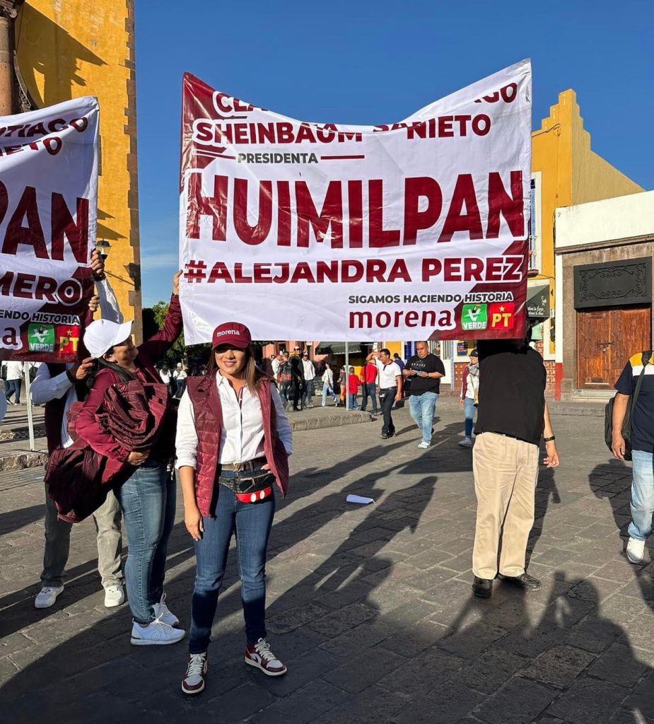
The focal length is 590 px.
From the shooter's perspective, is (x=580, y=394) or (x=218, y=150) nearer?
(x=218, y=150)

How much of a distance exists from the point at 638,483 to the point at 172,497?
3430 mm

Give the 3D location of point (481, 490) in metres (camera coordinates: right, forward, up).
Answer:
(1.08, 4.15, -0.90)

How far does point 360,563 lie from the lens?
15.6 ft

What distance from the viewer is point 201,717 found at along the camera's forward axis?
2.75 m

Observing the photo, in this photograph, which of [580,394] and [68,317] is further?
[580,394]

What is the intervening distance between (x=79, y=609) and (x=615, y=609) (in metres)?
3.55

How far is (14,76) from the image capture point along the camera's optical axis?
46.0 ft

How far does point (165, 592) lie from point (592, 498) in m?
4.81

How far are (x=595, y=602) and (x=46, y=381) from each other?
393 centimetres

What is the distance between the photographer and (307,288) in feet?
12.1

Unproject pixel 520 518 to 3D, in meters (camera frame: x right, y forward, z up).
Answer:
(1.36, 4.16, -1.10)

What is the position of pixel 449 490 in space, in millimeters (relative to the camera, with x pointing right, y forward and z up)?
(1494, 7234, -1567)

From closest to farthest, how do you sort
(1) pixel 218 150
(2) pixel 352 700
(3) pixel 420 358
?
(2) pixel 352 700
(1) pixel 218 150
(3) pixel 420 358

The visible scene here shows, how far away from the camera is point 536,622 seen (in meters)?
3.67

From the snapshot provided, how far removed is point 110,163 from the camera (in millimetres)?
18359

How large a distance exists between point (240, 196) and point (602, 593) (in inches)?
142

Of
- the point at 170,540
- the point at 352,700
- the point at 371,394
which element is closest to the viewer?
the point at 352,700

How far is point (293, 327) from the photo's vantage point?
143 inches

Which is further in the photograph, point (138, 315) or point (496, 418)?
point (138, 315)

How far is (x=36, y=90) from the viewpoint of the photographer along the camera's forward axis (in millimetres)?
17188

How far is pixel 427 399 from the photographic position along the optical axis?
34.9 ft

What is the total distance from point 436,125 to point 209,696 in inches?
137
